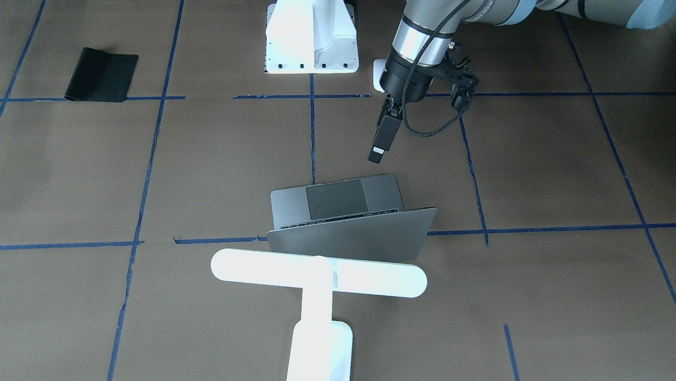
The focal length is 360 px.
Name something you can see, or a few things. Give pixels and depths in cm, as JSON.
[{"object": "grey open laptop", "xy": [364, 221], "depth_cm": 64.1}, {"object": "white desk lamp", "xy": [321, 350], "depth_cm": 41.6}]
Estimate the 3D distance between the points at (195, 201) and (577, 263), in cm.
89.9
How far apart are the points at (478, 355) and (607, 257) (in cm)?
39.6
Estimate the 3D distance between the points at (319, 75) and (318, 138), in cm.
20.8
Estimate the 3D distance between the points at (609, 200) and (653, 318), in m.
0.279
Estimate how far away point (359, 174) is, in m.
0.903
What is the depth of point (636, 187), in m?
0.925
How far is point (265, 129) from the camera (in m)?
0.953
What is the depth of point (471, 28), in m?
1.128
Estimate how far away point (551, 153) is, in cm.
96.2
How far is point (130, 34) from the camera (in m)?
1.062
